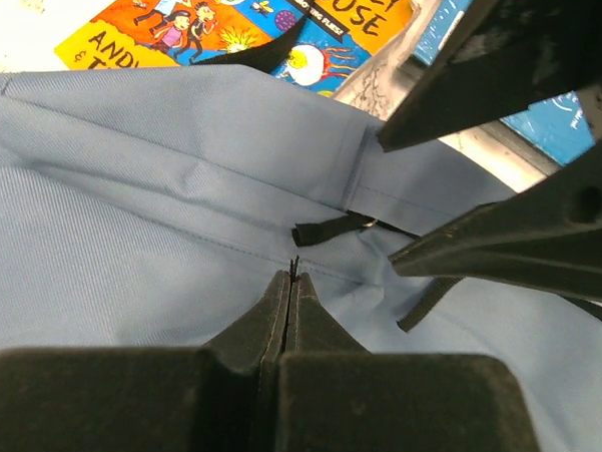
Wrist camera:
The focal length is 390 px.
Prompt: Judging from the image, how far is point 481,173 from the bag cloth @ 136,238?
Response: About 172 millimetres

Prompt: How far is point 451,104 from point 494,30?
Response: About 32 millimetres

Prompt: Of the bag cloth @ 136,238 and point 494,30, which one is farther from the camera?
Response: The bag cloth @ 136,238

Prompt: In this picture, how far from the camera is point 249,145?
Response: About 201 millimetres

